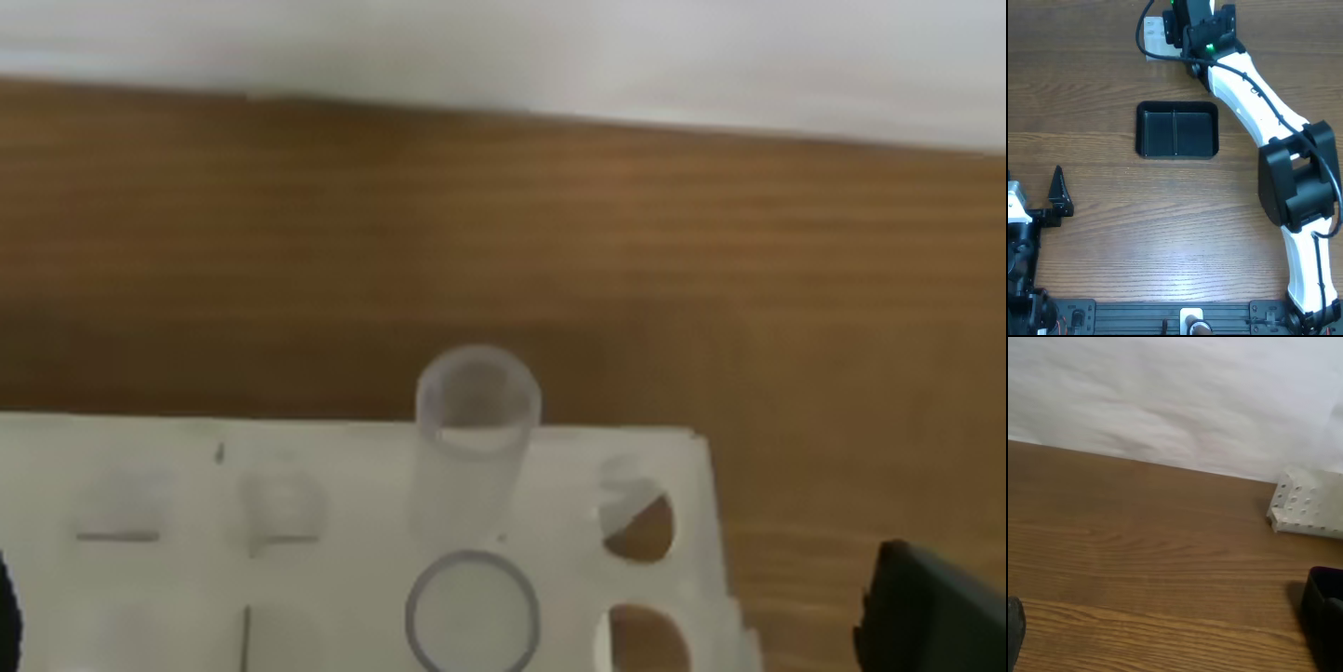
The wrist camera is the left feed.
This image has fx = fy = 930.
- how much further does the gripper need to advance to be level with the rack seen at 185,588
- To be level with the rack seen at 185,588, the gripper must still advance 1.5 in.
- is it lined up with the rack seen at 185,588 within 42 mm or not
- no
